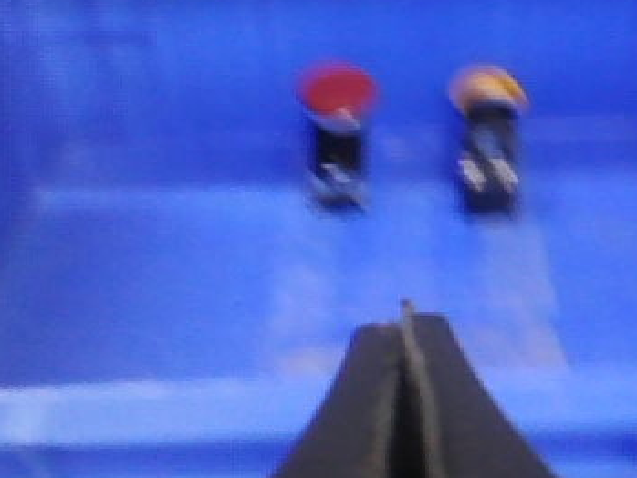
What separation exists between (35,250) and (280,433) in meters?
0.312

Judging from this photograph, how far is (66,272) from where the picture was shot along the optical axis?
1.507 feet

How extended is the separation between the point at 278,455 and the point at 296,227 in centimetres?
26.2

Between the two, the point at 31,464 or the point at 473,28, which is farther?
the point at 473,28

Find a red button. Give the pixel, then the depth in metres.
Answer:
(334, 95), 0.426 metres

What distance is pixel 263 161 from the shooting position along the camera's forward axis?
50.6cm

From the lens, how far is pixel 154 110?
0.509 m

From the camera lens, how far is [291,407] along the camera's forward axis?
0.196m

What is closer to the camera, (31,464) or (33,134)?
(31,464)

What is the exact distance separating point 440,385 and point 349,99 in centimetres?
33.9

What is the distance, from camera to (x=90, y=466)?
21.5 cm

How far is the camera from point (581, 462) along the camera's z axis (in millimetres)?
203

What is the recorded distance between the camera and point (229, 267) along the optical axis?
45.2 cm

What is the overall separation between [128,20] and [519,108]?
21.3 centimetres

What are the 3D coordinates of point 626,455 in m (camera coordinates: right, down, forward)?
(0.069, 0.048, 0.201)

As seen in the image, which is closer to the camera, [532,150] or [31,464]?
[31,464]

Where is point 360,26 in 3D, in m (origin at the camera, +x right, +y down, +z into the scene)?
(0.021, -0.111, 0.459)

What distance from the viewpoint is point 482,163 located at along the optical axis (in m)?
0.438

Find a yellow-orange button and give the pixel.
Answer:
(488,92)

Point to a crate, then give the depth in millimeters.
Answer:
(227, 415), 197 millimeters
